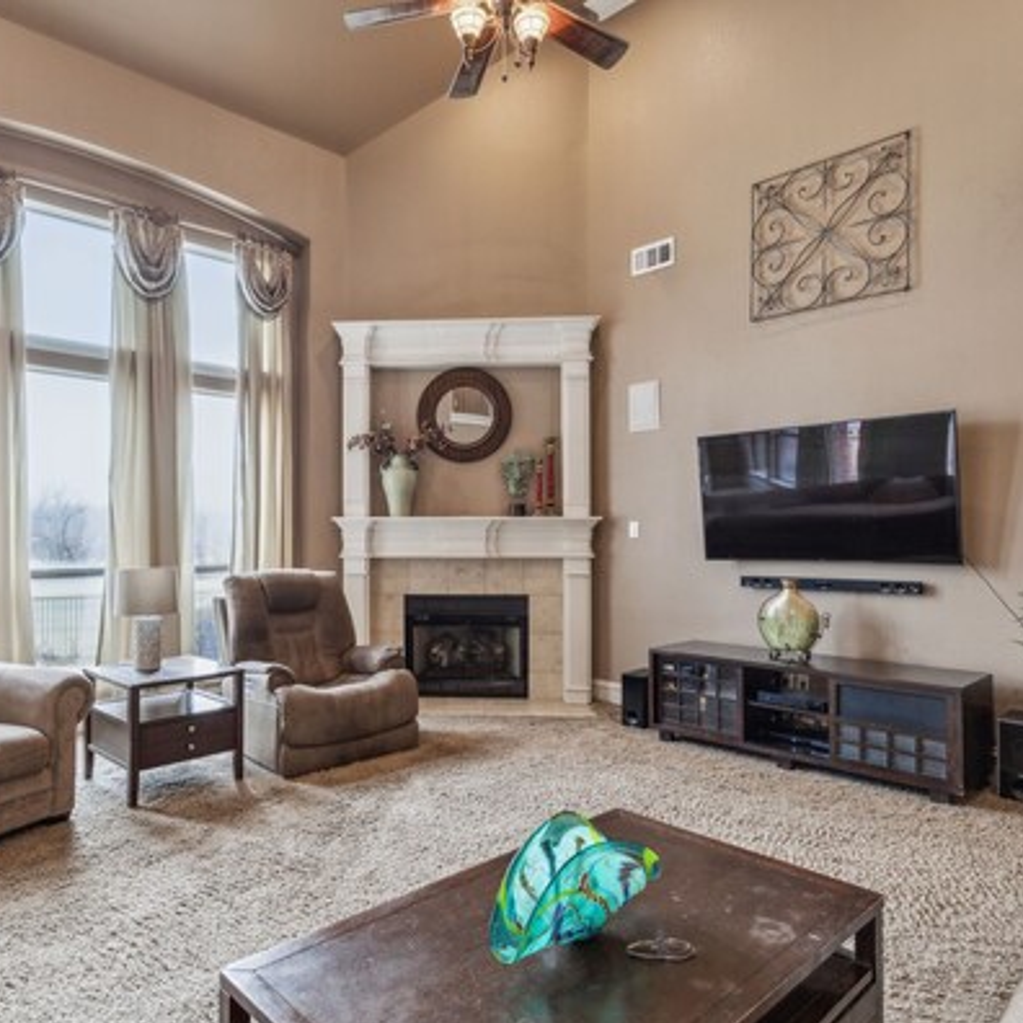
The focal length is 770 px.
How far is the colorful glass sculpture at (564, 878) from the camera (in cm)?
143.3
